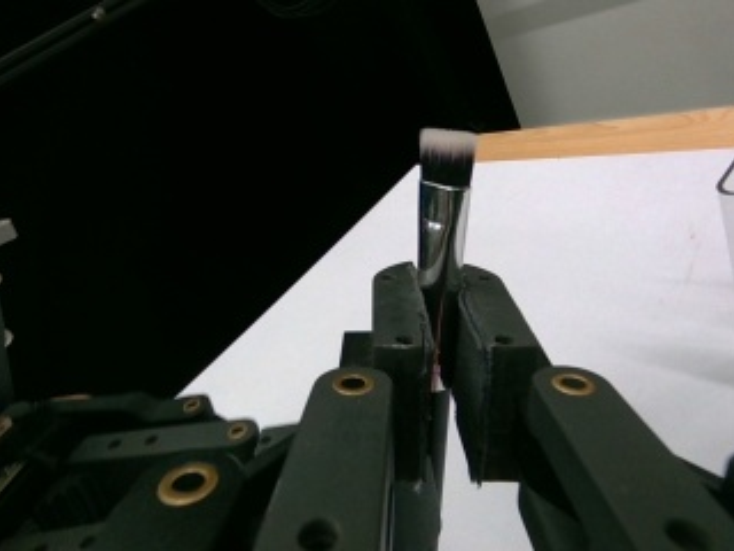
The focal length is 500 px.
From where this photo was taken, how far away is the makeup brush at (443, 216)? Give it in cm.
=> Maybe 8.8cm.
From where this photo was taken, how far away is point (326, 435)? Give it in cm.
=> Maybe 6.1cm.
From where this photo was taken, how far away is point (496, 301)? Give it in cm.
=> Maybe 9.0cm.
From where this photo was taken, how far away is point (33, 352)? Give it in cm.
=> Maybe 103.5cm.
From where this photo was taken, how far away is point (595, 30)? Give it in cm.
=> Maybe 136.2cm.
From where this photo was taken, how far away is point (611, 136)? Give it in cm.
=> Maybe 47.9cm.
